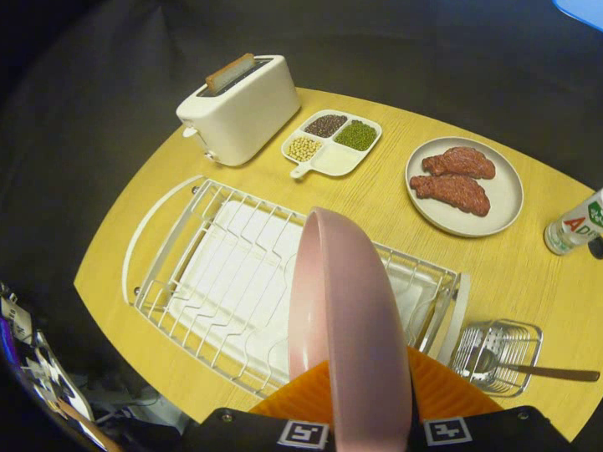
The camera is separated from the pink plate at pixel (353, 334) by 81mm.
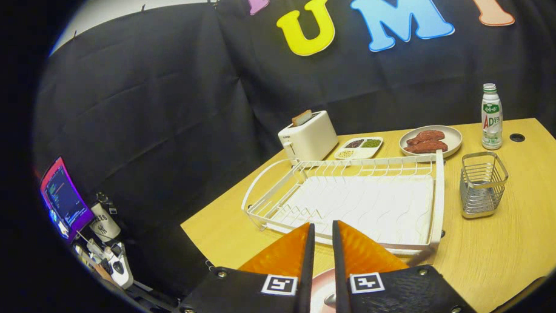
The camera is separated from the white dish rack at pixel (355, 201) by 406mm.
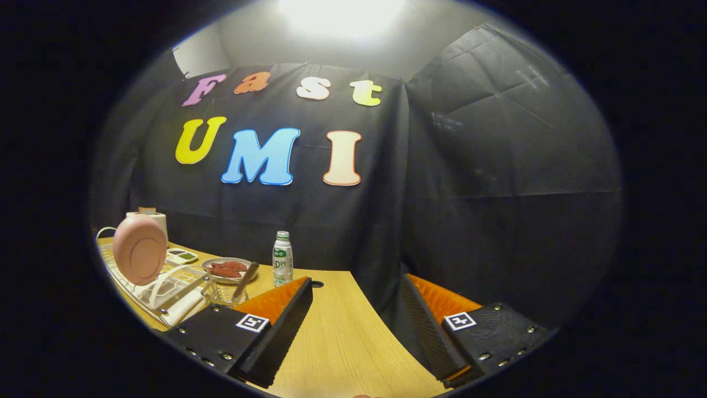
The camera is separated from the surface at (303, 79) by 845mm.
